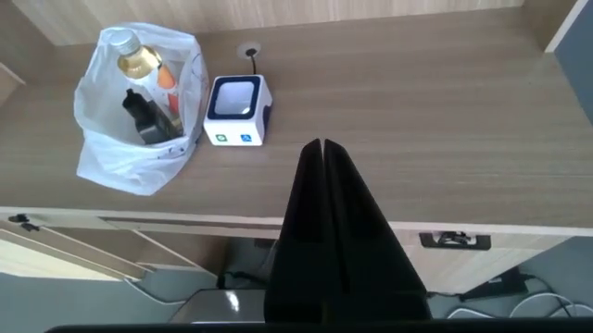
Taking its longest dimension, the dark pump bottle located at (x=155, y=129) measures about 3.6 inches.
The dark pump bottle located at (x=155, y=129) measures 1.8 inches across.
The bag located at (x=128, y=166) and the dark pump bottle located at (x=155, y=129) sit about 2.9 inches from each other.
